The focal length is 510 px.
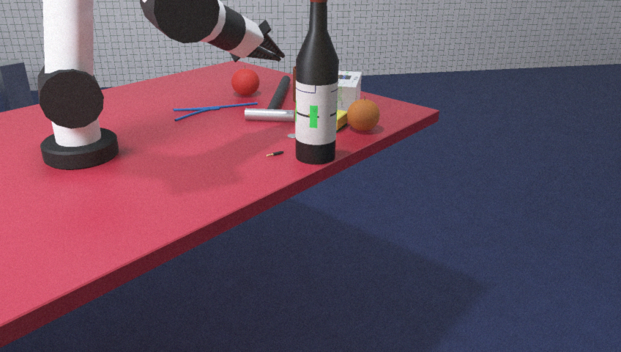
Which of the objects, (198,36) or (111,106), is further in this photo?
(111,106)

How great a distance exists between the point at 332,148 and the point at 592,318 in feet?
3.404

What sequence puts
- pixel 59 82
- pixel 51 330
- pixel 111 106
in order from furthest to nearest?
pixel 51 330 → pixel 111 106 → pixel 59 82

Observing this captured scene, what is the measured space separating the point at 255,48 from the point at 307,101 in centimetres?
18.3

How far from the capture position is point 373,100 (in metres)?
1.311

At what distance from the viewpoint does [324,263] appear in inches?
66.89

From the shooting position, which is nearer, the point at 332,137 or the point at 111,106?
the point at 332,137

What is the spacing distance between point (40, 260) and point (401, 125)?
30.21 inches

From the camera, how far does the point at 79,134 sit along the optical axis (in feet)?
3.008

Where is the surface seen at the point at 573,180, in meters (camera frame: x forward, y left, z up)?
(2.288, -1.172, -0.021)

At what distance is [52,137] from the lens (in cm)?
96.0

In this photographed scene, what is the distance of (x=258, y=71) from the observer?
1.548 meters

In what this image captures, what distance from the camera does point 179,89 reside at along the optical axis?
53.77 inches

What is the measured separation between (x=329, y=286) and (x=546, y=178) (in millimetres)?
1272

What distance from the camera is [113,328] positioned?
4.640ft

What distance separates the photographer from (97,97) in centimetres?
89.0

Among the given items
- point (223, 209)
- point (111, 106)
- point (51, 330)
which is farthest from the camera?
point (51, 330)

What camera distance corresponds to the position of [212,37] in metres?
0.866

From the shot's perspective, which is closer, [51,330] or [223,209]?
[223,209]

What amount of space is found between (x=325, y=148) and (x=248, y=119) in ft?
0.911

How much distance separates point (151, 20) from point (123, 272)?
392 millimetres

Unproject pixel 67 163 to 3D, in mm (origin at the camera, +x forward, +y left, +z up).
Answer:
(906, 429, 23)

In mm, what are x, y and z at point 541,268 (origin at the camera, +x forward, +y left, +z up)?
(1695, -762, -303)
